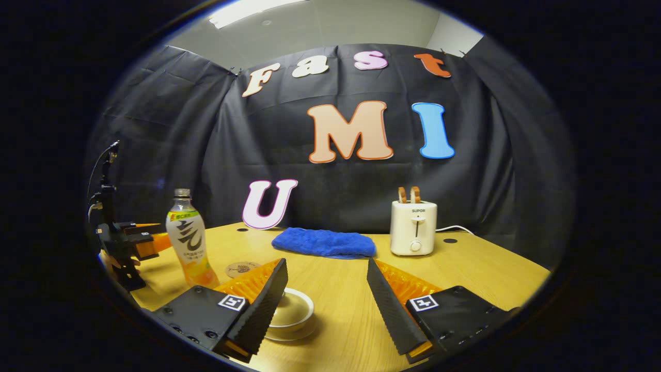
Would you say point column 406, row 142 lies more than 100 centimetres from where the camera is?
Answer: No.
Would you say the teacup at pixel column 294, row 308 lies more than 10 centimetres from where the camera is?
Answer: Yes.
Would you say the white toaster at pixel column 413, row 227 lies more than 30 centimetres from where the camera is?
Answer: Yes.
Would you say point column 408, row 135 lies more than 100 centimetres from where the camera is?
Answer: No.
Would you say the round coaster at pixel column 241, row 269 lies more than 70 centimetres from where the camera is?
Answer: No.
